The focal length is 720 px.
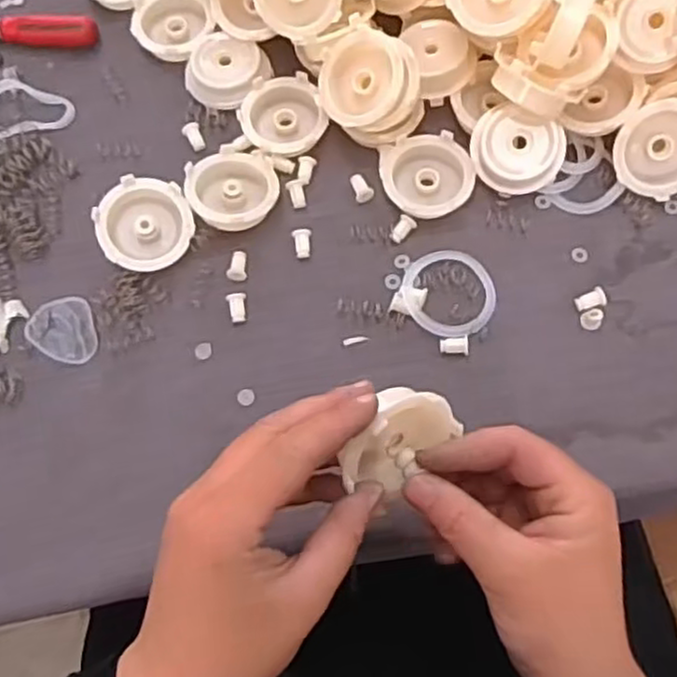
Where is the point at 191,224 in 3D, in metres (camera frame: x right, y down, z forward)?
(-0.085, -0.066, 0.420)

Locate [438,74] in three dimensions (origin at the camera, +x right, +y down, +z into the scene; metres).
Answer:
(0.061, -0.162, 0.442)

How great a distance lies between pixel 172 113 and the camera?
46.1 centimetres

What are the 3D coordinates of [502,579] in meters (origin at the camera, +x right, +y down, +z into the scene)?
(0.061, 0.090, 0.270)

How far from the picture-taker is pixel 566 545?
0.272 metres

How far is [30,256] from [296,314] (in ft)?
0.535

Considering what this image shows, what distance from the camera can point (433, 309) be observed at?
41.2 centimetres

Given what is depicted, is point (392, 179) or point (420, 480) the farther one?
point (392, 179)

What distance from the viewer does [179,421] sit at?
1.309ft

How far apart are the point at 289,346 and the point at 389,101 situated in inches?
6.04

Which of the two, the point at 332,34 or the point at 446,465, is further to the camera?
the point at 332,34

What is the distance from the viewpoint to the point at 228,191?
0.426 meters

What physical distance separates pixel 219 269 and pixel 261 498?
204 mm

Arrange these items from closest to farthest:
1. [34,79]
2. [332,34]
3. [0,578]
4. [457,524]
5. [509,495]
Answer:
[457,524]
[509,495]
[0,578]
[332,34]
[34,79]

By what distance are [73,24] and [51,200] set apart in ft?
0.402

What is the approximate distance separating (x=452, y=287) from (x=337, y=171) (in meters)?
0.104

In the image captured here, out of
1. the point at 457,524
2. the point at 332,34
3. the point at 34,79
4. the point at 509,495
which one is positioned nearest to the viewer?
the point at 457,524

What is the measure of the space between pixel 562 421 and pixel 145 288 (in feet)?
0.807

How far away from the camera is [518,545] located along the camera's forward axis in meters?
0.271

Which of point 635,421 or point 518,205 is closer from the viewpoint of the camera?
point 635,421

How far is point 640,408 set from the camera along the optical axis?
39.2 cm

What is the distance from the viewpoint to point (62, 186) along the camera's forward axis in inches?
17.58

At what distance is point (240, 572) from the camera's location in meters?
0.241
